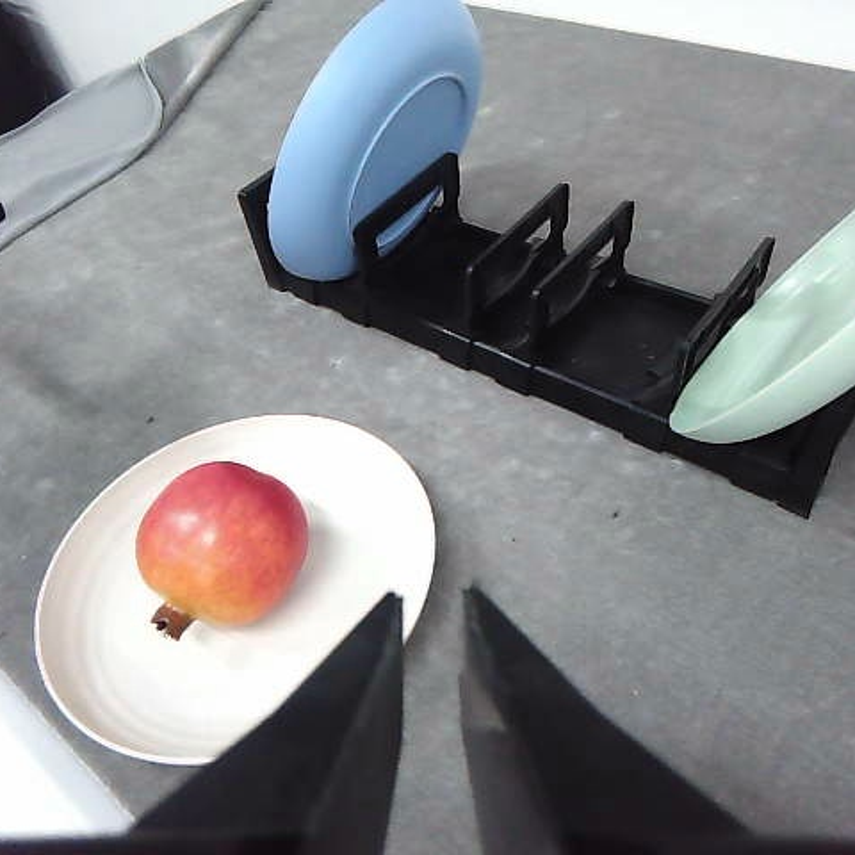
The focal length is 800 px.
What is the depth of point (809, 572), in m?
0.391
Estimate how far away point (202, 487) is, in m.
0.373
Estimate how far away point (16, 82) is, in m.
1.571
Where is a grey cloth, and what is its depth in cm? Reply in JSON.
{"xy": [793, 658], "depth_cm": 36.4}
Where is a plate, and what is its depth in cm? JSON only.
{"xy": [159, 699], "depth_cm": 38.4}
